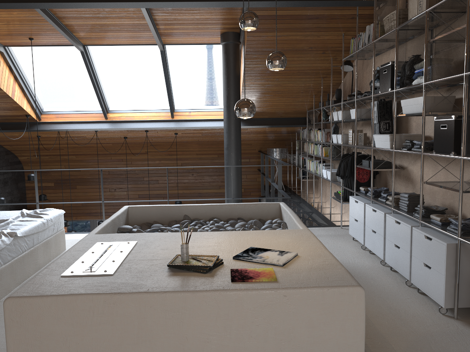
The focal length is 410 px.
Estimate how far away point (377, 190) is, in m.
4.74
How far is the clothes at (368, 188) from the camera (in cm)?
501.4
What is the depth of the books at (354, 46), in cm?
536.8
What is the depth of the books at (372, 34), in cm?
472.4
